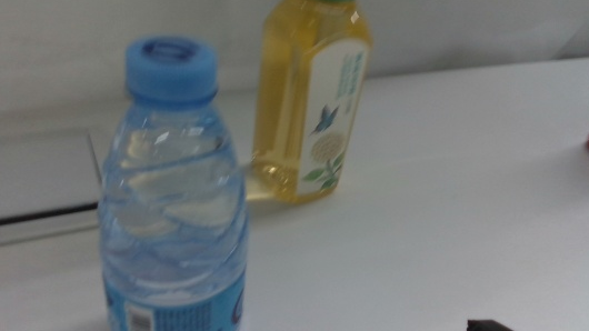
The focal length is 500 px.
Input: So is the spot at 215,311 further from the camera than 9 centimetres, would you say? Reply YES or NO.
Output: YES
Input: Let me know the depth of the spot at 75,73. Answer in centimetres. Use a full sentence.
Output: In this image, the depth of the spot at 75,73 is roughly 40.2 centimetres.
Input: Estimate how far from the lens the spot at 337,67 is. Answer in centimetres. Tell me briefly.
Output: The spot at 337,67 is at a depth of 31.2 centimetres.
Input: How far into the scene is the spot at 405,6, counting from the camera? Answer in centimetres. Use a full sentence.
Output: In camera coordinates, the spot at 405,6 has a depth of 52.0 centimetres.
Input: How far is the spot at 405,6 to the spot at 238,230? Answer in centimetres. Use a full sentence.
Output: The segment joining the spot at 405,6 and the spot at 238,230 has a length of 37.9 centimetres.
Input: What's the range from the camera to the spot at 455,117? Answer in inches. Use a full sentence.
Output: In this image, the depth of the spot at 455,117 is roughly 19.1 inches.
